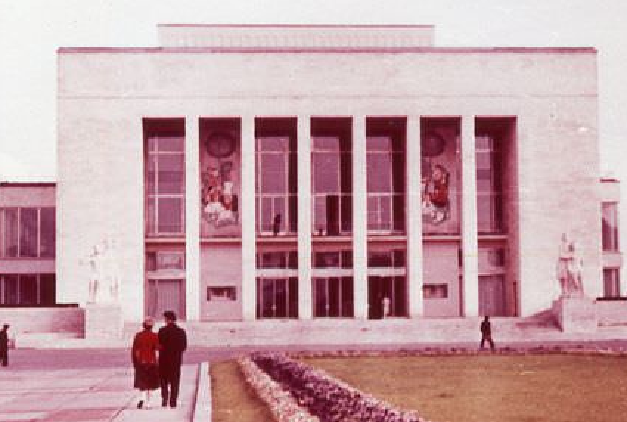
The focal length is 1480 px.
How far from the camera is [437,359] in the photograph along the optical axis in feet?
143

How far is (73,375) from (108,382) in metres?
4.77

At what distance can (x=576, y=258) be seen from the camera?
72.8m

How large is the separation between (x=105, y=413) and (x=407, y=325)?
156ft

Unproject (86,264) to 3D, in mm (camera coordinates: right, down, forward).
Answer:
(-12042, 2846, 79699)

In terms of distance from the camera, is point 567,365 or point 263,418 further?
point 567,365

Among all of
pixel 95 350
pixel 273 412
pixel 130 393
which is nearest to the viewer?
pixel 273 412

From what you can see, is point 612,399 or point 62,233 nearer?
point 612,399

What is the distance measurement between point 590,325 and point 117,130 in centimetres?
2746

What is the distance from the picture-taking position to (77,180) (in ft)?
263

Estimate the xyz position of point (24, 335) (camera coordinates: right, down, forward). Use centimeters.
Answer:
(-1380, 595, 7209)

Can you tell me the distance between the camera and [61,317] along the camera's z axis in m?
75.6

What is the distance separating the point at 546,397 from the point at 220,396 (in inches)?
257

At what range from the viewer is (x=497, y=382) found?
29.0 meters

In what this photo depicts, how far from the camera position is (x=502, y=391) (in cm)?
2593

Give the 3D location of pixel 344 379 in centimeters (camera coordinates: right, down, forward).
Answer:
(65, 352, 3098)

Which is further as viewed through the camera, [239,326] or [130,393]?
[239,326]

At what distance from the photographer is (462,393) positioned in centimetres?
2569

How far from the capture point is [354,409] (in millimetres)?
18291

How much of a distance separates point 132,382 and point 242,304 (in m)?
44.3

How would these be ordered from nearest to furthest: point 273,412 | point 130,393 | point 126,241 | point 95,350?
1. point 273,412
2. point 130,393
3. point 95,350
4. point 126,241

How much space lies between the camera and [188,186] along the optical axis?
8009 centimetres

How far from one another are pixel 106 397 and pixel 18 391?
13.3 ft
